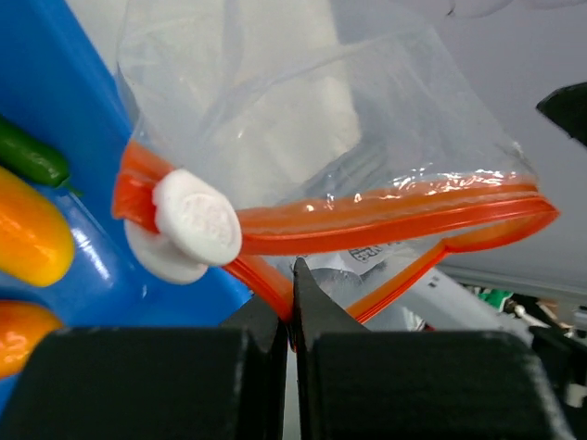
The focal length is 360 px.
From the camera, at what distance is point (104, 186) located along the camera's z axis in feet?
0.979

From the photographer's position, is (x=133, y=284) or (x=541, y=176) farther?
(x=541, y=176)

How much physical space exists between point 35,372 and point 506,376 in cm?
4.1

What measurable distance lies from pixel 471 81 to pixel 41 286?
632 mm

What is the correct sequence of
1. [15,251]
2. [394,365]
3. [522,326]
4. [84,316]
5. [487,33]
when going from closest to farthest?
[394,365] < [15,251] < [84,316] < [522,326] < [487,33]

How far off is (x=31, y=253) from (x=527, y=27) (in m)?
0.642

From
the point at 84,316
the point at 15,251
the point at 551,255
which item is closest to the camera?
the point at 15,251

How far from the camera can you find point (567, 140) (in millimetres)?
539

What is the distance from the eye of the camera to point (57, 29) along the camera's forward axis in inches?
7.96

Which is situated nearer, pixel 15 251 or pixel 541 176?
pixel 15 251

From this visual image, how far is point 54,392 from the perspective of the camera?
0.100ft

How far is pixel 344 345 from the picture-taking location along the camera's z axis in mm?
34

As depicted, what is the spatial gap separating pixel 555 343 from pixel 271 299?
1.428 ft

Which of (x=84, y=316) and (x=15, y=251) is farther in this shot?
(x=84, y=316)

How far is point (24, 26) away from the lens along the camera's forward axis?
0.686ft

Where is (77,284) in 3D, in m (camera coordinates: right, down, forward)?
(-0.198, 0.059, 0.328)

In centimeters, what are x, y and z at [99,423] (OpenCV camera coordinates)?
(-1.6, 1.7, 2.9)

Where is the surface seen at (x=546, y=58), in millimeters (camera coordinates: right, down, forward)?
(358, -228, 504)

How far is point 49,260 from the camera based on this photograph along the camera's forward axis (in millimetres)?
272

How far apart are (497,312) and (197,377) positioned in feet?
1.521

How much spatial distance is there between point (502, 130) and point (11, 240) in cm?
65.2

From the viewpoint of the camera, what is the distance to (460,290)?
41.5cm

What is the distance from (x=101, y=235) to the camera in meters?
0.340
